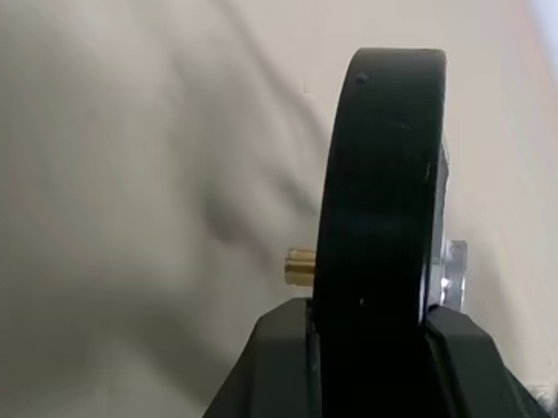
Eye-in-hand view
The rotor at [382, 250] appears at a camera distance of 8 centimetres.
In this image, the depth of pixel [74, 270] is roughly 10 centimetres.
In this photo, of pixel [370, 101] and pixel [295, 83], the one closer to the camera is pixel [370, 101].
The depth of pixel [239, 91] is 15 centimetres.
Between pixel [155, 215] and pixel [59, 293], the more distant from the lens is pixel [155, 215].
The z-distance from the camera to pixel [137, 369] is 10 centimetres.
